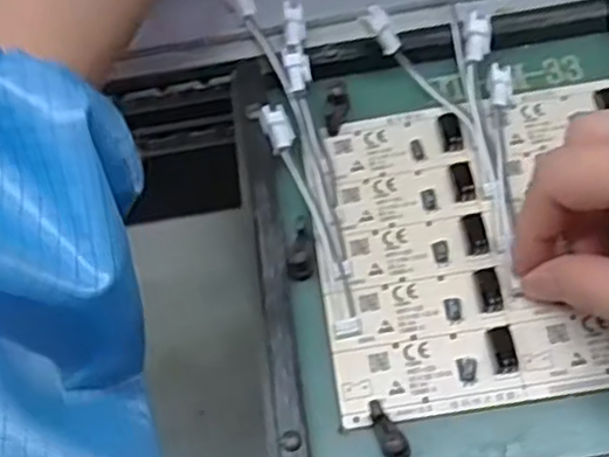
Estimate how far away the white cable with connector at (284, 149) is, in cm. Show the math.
Opposite edges: (266, 104), (355, 334)
True span: about 9.5 cm
Apparent span = sqrt((355 - 266)^2 + (334 - 104)^2) = 247 px
Focal length: about 770 px
Distance = focal length * true span / apparent span = 770 * 9.5 / 247 = 29.6 cm
